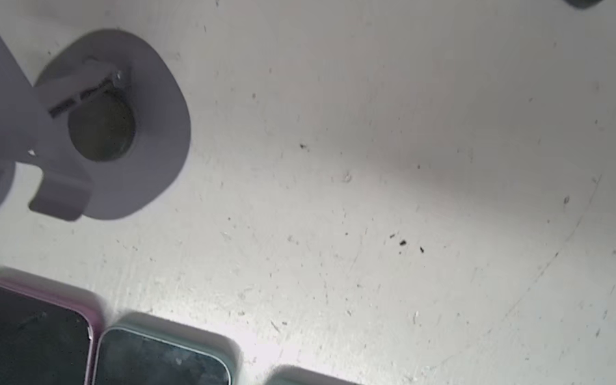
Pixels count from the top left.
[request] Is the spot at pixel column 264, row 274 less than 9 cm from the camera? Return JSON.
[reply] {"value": false}
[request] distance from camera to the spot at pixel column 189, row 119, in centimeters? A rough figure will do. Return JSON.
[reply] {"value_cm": 22}
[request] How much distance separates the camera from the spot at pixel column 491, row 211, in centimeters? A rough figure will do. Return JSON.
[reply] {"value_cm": 21}
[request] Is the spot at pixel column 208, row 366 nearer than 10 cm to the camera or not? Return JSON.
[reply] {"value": false}
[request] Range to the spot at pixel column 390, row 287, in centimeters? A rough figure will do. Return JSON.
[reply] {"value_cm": 22}
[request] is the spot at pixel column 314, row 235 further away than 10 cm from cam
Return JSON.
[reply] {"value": true}
